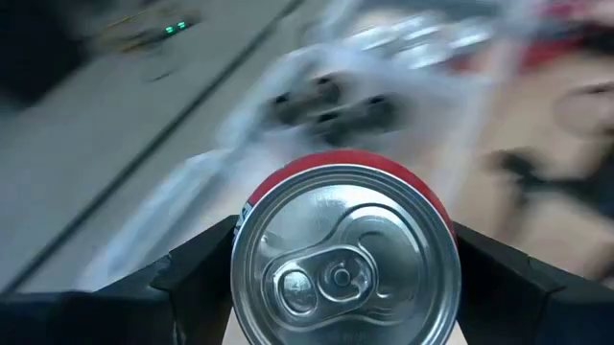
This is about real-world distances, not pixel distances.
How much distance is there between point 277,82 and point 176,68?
174.6 cm

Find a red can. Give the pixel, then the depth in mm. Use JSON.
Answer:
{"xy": [347, 259], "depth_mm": 82}

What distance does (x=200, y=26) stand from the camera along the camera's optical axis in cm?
207.6

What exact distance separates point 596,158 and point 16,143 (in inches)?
96.50

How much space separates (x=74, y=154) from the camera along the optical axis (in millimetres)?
1661

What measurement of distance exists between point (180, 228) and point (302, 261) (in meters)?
0.429

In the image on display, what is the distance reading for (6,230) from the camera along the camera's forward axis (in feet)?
4.842

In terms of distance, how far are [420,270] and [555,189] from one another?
12.30 inches

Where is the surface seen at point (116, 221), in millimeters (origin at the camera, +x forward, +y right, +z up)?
(1424, -891, -213)

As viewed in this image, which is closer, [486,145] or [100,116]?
[486,145]

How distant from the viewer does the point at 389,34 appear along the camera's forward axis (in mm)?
467

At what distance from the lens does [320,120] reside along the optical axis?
1.180 ft

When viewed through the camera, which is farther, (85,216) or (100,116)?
(100,116)

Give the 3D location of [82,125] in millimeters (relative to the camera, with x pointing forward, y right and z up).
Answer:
(1761, -1297, 291)

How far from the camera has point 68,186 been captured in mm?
1555

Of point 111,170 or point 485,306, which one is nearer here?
point 485,306

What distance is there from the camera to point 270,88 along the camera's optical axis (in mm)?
405

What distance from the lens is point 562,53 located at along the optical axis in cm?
55.5
